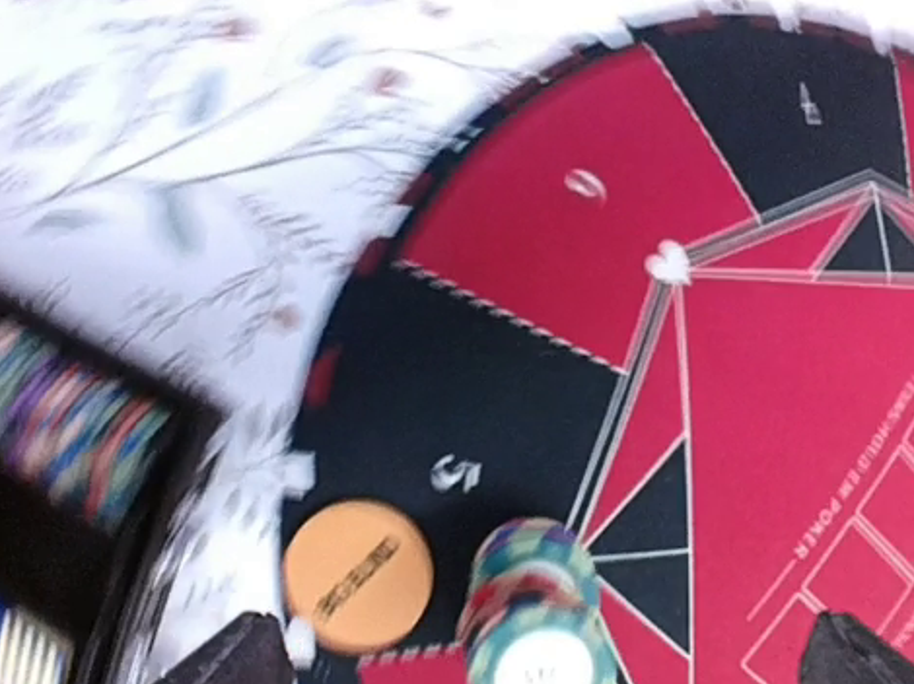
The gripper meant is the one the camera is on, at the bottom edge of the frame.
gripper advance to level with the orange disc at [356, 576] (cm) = 8.2
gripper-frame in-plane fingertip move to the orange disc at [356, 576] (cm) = left: 6.1 and down: 7.4
